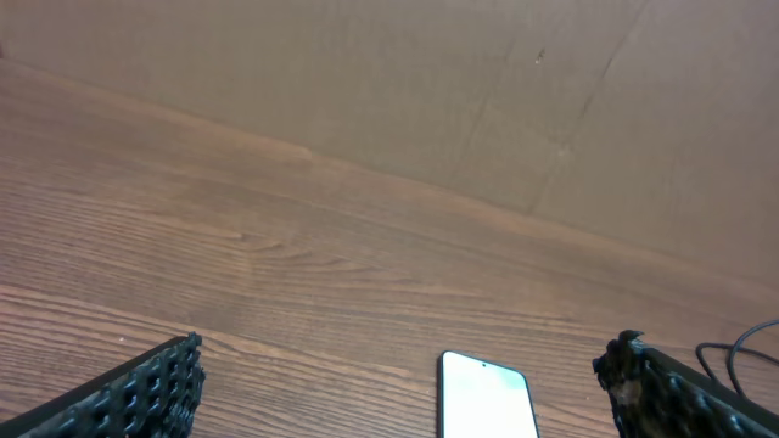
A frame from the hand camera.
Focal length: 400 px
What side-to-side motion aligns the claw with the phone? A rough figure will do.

right 7cm

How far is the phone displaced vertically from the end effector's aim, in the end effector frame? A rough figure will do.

down 18cm

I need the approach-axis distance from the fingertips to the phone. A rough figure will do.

about 14cm

